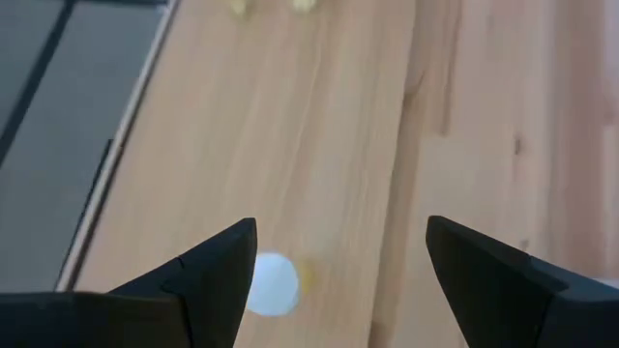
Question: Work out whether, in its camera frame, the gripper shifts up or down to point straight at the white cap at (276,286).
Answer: down

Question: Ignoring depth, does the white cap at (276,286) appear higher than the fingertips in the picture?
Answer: no

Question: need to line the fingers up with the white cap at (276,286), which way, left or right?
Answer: left

